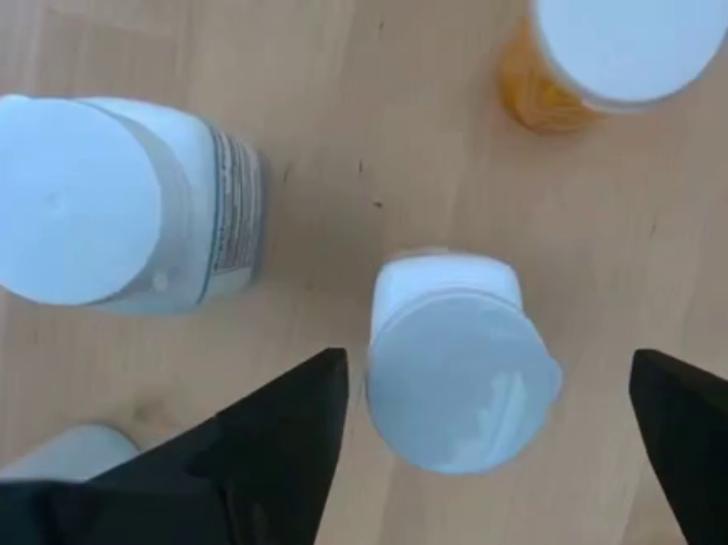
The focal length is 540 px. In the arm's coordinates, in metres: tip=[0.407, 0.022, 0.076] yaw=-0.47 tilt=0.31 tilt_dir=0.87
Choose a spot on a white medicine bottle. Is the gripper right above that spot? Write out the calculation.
White medicine bottle: at (453, 381)
Spot straight below the gripper: (487, 390)
Error right in the picture ~ -0.007 m
Error up in the picture ~ 0.002 m
Picture right, in the arm's axes = (cos(yaw), sin(yaw)) = (cos(-0.47), sin(-0.47)) = (0.892, -0.453)
Picture up, in the arm's axes = (-sin(yaw), cos(yaw)) = (0.453, 0.892)
Move = error right * picture right + error up * picture up = -0.007 * (0.892, -0.453) + 0.002 * (0.453, 0.892) = (-0.005, 0.005) m
New position = tip + move = (0.407, 0.022) + (-0.005, 0.005) = (0.402, 0.027) m
Length of the move = sqrt((-0.005)**2 + 0.005**2) = 0.007 m
Lined up (within 0.02 m)? 0.007 < 0.02, so yes
